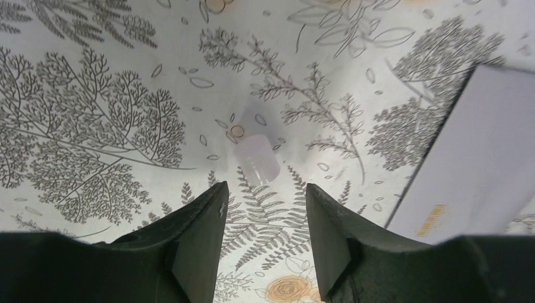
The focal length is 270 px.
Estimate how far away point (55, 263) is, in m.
0.035
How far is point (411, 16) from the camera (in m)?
0.129
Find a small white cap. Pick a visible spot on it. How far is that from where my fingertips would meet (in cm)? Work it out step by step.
Where the fingertips would meet: pixel (264, 188), depth ≈ 14.9 cm
Small white cap: pixel (255, 154), depth ≈ 15.8 cm
Forward = object depth − fingertip depth = 15.8 − 14.9 = 0.9 cm
Right of the fingertips ≈ -0.6 cm
Down from the fingertips ≈ -1.9 cm
Straight-line distance = √(forward² + right² + down²) = √(0.9² + (-0.6)² + (-1.9)²) = 2.2 cm
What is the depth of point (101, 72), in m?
0.125
